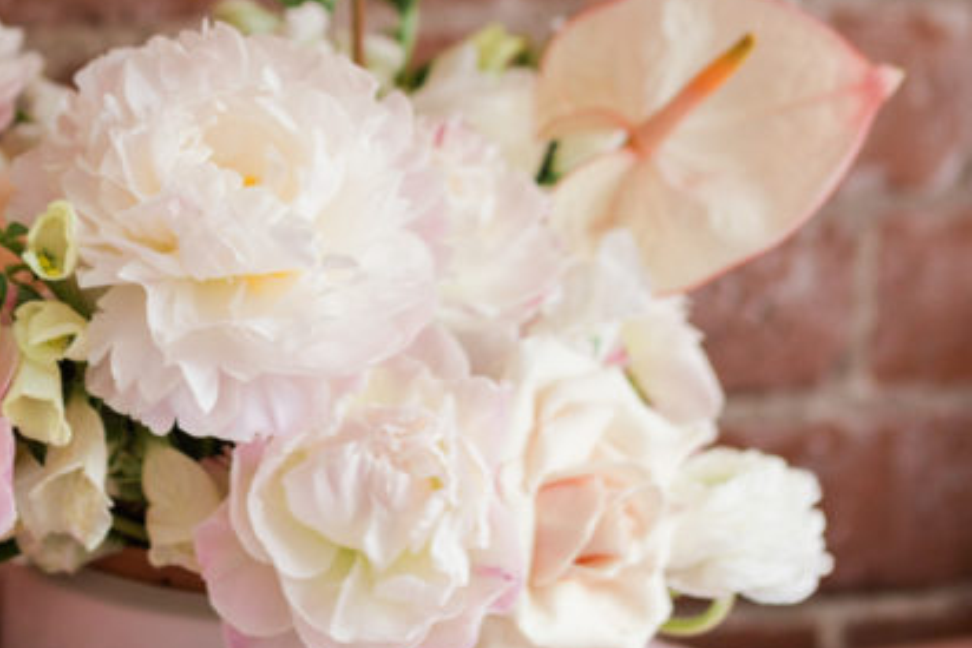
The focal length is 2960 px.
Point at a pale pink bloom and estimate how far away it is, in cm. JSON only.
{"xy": [239, 227], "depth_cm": 93.0}
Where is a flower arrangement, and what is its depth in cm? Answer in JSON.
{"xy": [267, 272], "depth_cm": 93.2}
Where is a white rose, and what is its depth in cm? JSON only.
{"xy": [366, 531], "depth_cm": 93.8}
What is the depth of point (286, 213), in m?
0.94
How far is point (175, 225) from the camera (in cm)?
93.6
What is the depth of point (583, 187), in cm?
107.8
